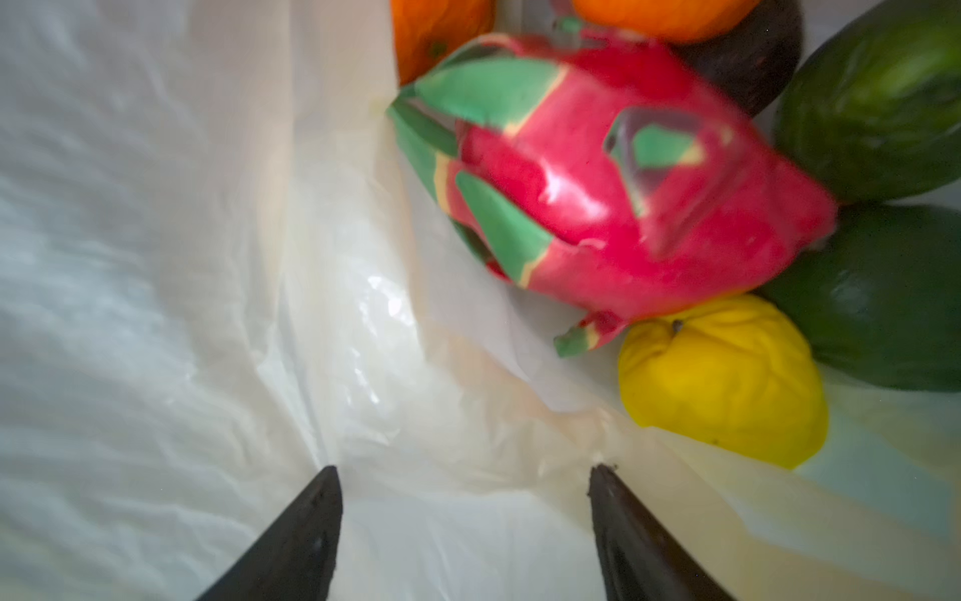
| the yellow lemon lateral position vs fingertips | Right: 3.5 in. |
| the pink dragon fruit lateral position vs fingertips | Right: 1.5 in. |
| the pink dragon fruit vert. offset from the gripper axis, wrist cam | Up: 2.8 in. |
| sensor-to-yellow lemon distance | 4.7 in. |
